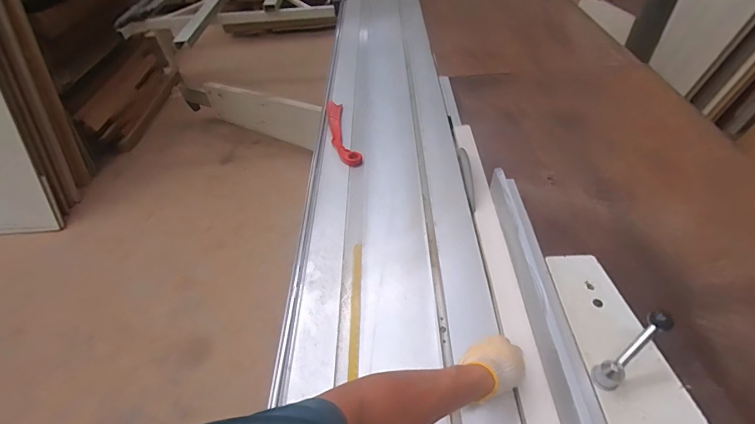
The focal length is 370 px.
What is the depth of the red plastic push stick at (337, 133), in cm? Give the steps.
Opposite edges: (327, 102), (354, 167)
Actual size ≈ 21.2 cm
Apparent size = sqrt((354 - 327)^2 + (167 - 102)^2) = 70 px
Depth = focal length * actual size / apparent size = 370 * 21.2 / 70 = 112.1 cm
